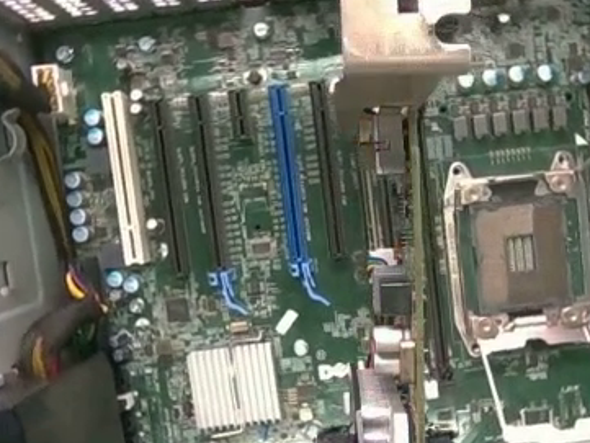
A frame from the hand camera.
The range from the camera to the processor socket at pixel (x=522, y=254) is 32.9cm.
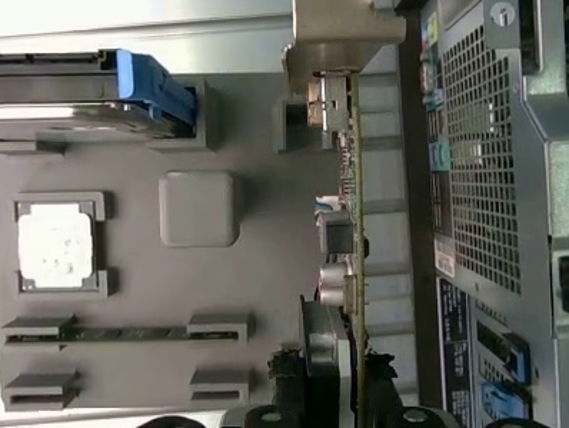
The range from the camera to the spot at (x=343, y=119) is 14.2cm.
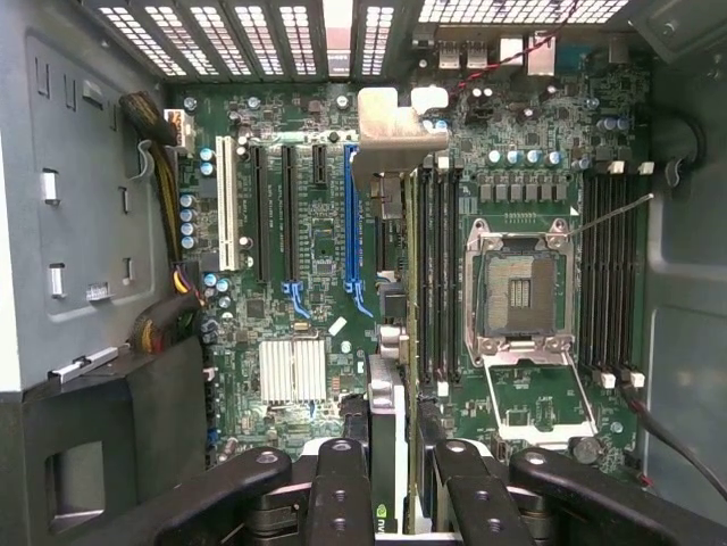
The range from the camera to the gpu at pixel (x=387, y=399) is 13.9cm.
